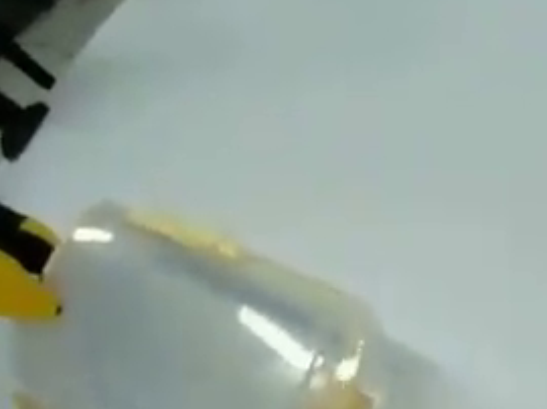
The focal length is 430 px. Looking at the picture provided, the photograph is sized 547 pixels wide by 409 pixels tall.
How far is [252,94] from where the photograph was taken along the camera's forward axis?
1.111ft

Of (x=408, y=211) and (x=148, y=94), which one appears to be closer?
(x=408, y=211)

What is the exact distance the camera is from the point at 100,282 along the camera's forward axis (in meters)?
0.181

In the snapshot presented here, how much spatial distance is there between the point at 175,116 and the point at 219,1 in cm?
20.4

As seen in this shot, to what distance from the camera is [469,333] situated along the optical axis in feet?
0.558

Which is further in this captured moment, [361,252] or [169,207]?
[169,207]

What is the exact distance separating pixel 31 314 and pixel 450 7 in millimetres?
343

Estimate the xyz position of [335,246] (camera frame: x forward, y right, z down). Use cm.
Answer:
(22.7, 3.3, 2.2)

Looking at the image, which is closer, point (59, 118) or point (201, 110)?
point (201, 110)

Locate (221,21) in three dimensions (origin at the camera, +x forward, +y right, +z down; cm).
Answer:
(44.7, -5.5, -20.6)

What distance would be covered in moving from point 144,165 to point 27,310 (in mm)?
208

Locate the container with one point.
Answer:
(197,361)

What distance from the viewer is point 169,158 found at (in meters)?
0.345

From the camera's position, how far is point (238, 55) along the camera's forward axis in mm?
385

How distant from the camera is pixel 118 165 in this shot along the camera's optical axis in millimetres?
382

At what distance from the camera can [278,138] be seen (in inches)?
11.58

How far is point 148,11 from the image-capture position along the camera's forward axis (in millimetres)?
600

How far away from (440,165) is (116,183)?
27.3 cm
